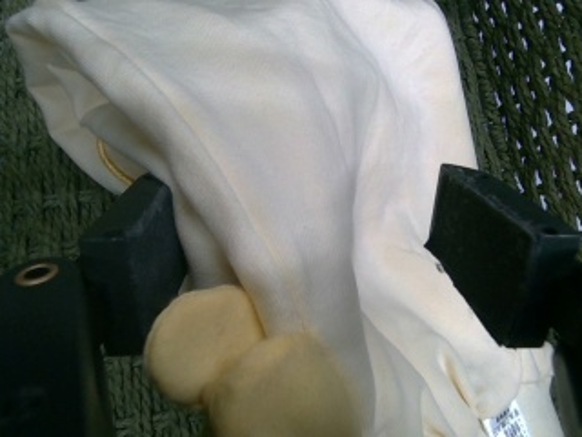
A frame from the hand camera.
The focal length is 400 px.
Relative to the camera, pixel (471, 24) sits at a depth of 22.9 cm.
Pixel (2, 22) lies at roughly 17.4 cm from the camera.
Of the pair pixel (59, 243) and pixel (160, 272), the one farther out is pixel (59, 243).
